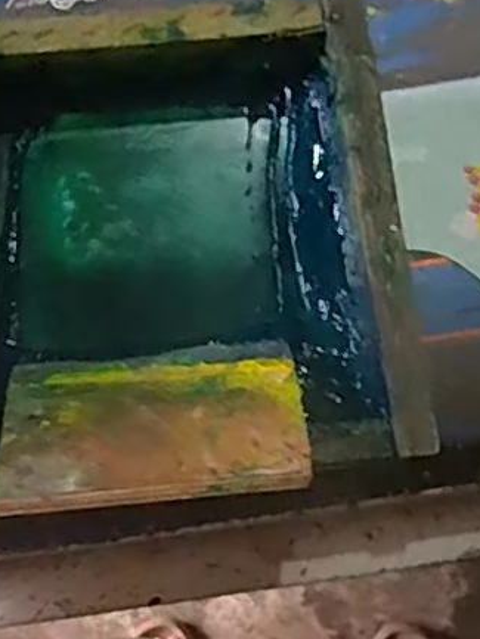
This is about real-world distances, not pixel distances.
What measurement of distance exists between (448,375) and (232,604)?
3.259 feet

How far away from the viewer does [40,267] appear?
46.0 centimetres

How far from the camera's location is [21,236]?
18.23 inches

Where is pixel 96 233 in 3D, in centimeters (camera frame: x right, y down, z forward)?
(-8.1, -4.8, 46.7)

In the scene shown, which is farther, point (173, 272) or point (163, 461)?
point (173, 272)

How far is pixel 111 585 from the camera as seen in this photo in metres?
0.456

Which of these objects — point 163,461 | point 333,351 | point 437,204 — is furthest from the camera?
point 437,204

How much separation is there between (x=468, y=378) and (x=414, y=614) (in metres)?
1.018

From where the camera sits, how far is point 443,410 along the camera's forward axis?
462 millimetres

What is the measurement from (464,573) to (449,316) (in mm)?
1030

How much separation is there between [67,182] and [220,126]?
0.095m

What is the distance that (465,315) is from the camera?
479 mm

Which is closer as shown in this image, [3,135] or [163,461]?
[163,461]

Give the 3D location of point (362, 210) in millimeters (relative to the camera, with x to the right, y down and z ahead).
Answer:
(62, -55, 421)

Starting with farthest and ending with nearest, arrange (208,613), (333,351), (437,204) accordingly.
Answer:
(208,613) > (437,204) > (333,351)

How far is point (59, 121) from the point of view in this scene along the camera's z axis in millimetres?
478

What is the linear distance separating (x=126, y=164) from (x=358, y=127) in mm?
136

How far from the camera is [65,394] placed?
40.9cm

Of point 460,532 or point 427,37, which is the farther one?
point 427,37

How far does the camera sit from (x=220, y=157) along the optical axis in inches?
18.83

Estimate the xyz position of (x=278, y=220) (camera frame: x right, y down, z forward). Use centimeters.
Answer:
(2.2, -5.6, 46.7)

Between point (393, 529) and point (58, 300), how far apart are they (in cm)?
22.7

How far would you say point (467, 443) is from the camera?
0.464 m
